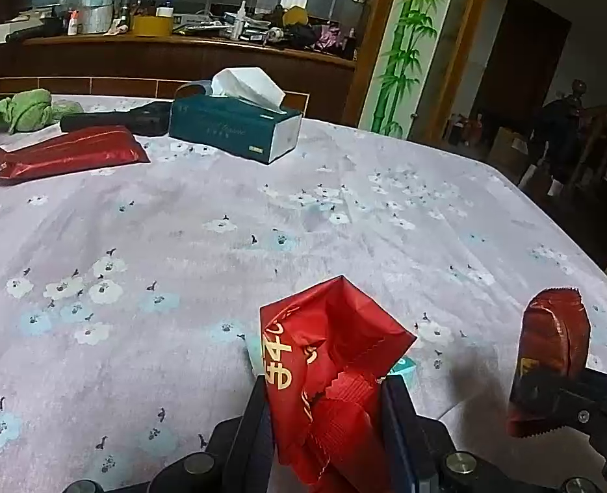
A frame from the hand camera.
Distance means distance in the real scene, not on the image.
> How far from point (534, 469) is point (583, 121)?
Approximately 3.25 m.
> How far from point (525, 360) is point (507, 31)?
Approximately 5.08 m.
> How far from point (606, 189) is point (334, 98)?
Approximately 2.82 m.
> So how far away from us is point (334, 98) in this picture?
Approximately 1.04 m.
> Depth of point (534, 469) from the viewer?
Approximately 0.17 m.
